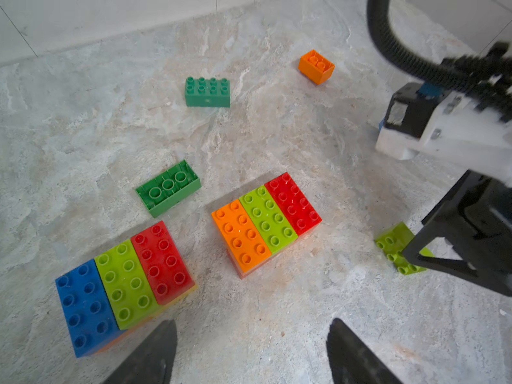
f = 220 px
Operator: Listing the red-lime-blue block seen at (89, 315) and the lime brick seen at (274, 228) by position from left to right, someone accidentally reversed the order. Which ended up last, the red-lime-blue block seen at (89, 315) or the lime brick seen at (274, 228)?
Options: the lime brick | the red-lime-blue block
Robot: the red-lime-blue block
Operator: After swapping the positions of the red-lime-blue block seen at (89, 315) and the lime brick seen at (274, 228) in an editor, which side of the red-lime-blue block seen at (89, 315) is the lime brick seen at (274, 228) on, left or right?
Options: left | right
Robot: left
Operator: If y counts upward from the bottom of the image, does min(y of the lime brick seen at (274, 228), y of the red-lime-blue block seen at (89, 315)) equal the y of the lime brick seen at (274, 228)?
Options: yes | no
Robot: no
